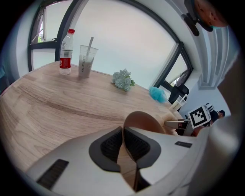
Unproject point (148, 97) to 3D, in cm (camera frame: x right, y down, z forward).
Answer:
(21.2, 0.8, 42.8)

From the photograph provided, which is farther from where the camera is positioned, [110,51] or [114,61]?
[114,61]

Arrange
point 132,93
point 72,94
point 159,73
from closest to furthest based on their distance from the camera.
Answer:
point 72,94 → point 132,93 → point 159,73

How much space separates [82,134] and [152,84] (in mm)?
1230

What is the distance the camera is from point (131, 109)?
0.233 m

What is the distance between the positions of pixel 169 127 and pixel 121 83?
0.355 metres

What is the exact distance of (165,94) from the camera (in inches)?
18.17

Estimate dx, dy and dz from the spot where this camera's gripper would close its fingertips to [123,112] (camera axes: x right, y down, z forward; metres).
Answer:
(-0.003, 0.003, 0.089)

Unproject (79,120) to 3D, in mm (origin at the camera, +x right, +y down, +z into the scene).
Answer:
(-101, 58, 115)

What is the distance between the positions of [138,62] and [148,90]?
47.4 centimetres

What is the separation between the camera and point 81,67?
0.221 metres

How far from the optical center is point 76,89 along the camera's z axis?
18.2 cm

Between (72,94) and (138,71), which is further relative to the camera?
(138,71)

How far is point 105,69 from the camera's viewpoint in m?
0.748

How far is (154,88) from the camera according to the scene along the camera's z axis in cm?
49.6

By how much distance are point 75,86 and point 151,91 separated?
551 millimetres

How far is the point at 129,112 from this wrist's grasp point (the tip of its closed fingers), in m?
0.107

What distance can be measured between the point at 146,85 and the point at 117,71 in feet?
2.043

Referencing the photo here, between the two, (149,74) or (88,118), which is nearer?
(88,118)

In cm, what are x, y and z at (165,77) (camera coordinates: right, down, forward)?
(81.2, -36.1, 87.4)

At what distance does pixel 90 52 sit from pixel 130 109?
0.301 metres

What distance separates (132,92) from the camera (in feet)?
1.201

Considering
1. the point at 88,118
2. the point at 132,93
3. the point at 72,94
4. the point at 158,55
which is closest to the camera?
the point at 88,118

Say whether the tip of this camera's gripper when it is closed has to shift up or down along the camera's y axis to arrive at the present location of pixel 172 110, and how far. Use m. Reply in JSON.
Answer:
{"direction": "down", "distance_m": 0.069}

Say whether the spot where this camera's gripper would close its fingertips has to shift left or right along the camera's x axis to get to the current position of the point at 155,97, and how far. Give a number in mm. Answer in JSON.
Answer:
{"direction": "right", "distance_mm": 286}

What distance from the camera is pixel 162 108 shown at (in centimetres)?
39.9

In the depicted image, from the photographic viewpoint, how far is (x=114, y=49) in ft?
1.984
